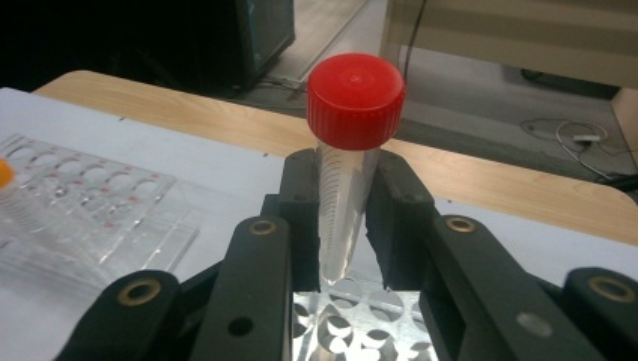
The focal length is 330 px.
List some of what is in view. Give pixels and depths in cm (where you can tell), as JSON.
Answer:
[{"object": "perforated metal rack", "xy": [361, 322]}, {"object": "red screw cap", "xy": [355, 103], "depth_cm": 5.8}]

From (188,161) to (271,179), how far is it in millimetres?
98

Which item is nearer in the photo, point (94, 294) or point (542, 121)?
point (94, 294)

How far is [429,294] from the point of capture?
0.08 metres

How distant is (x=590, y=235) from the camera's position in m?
0.30

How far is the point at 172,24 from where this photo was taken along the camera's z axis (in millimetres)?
1278

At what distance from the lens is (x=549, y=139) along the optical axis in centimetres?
154.0

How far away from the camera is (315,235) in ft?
0.26

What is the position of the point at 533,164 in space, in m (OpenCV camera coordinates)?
(0.929, -0.067, 1.406)

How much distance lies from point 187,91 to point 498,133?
1.48 meters

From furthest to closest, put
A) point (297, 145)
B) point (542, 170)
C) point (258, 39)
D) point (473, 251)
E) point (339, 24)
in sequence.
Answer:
1. point (339, 24)
2. point (258, 39)
3. point (542, 170)
4. point (297, 145)
5. point (473, 251)

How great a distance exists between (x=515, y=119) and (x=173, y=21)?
5.362 feet

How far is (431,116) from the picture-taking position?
5.374ft

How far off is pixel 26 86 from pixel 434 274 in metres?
1.50

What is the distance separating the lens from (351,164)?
0.07 m

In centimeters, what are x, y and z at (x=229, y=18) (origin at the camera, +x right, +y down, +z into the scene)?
(-36.5, -66.2, 133.5)

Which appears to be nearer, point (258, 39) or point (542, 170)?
point (542, 170)

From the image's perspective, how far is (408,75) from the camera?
192.4cm
